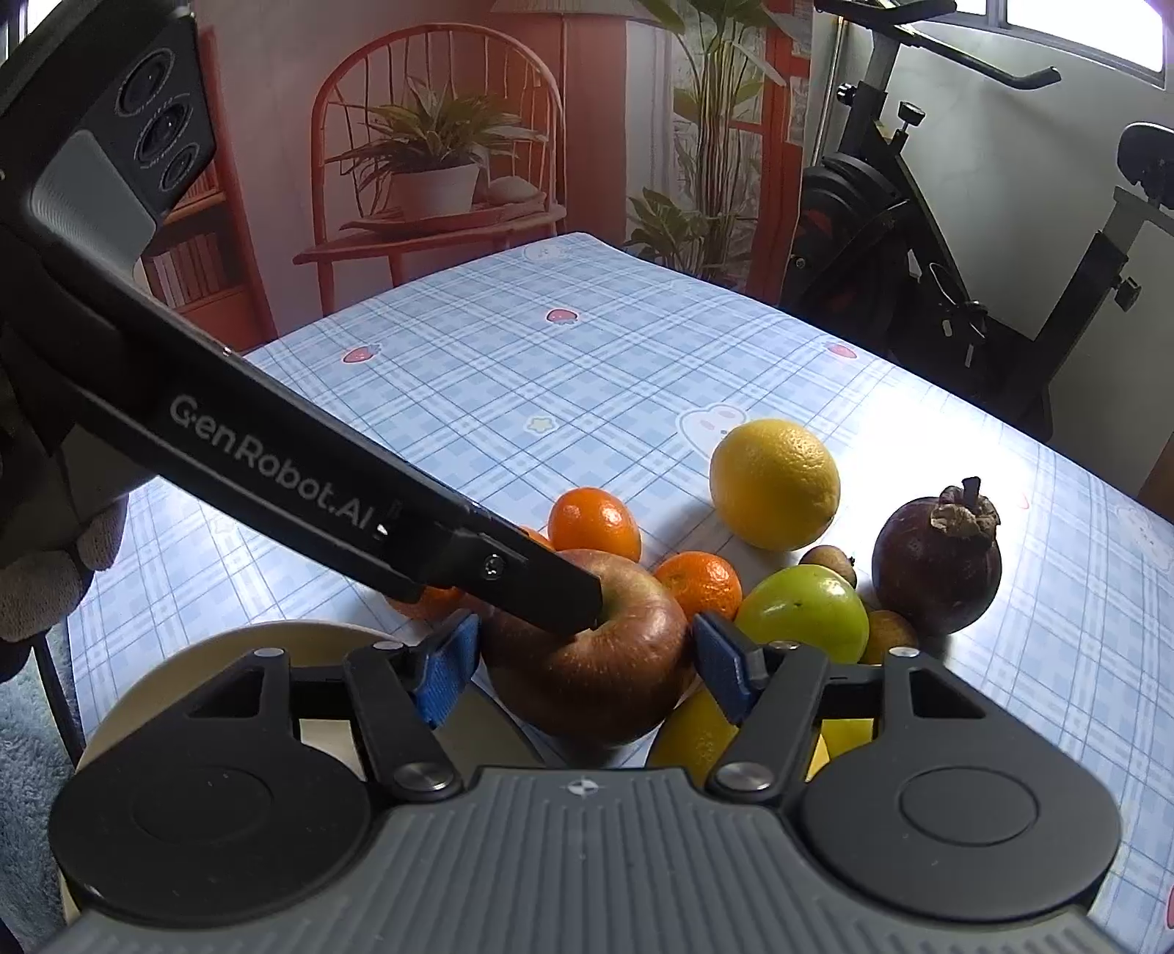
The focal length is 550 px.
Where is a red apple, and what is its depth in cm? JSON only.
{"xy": [609, 684], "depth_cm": 12.0}
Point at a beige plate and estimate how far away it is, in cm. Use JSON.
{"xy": [323, 641], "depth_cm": 17.7}
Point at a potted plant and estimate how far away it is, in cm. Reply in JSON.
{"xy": [425, 153], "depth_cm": 71.3}
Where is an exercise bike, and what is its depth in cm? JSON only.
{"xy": [866, 220], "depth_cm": 88.7}
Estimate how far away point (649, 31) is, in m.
0.667
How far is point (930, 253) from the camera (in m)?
0.790
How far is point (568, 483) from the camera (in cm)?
27.3
